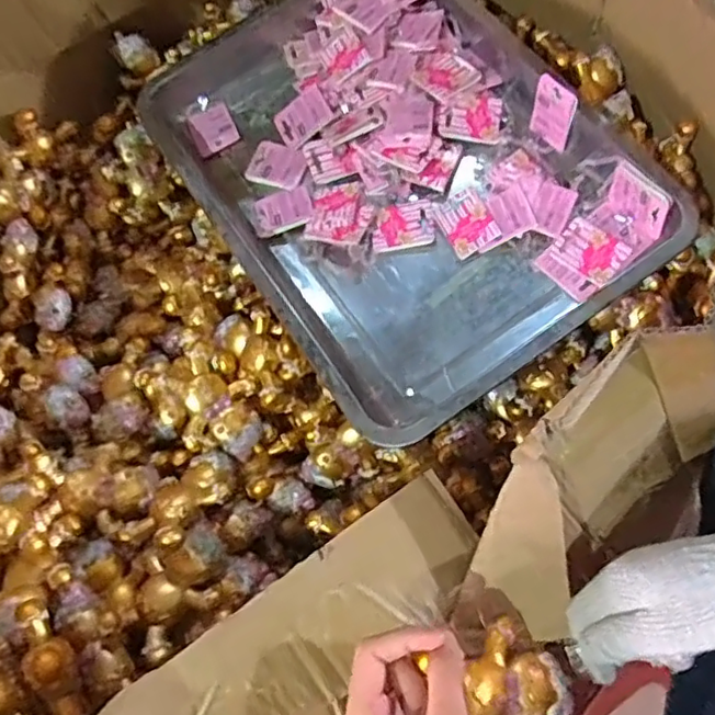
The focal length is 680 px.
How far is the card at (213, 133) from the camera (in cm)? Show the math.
Edges: (202, 108), (223, 150)
Actual size ≈ 4.9 cm
Size in the image = √((223 - 202)² + (150 - 108)²) = 47 px
Distance = focal length · actual size / size in the image = 680 · 4.9 / 47 = 70.9 cm
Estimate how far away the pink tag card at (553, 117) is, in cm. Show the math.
Edges: (544, 73), (560, 152)
Actual size ≈ 7.5 cm
Size in the image = √((560 - 544)² + (152 - 73)²) = 81 px
Distance = focal length · actual size / size in the image = 680 · 7.5 / 81 = 63.0 cm
